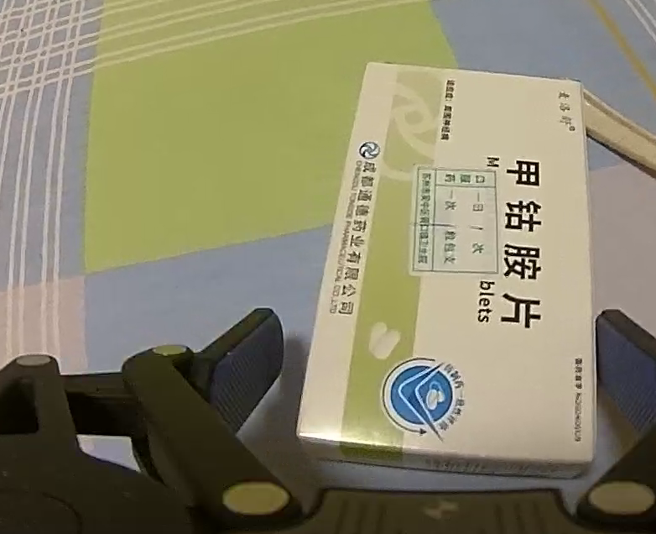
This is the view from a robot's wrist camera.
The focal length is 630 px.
Which is more close to camera, the surface at (219, 86) or the surface at (381, 237)?
=> the surface at (381, 237)
Depth estimate for the surface at (330, 452), please. In m, please.
=> around 0.151 metres
I want the one farther from the camera, the surface at (438, 104) or the surface at (549, 414).
=> the surface at (438, 104)
Can you measure the surface at (381, 237) to the surface at (219, 86)? In m, please.
=> around 0.106 metres
From the camera, how far is the surface at (277, 308)? In m, please.
=> around 0.190 metres
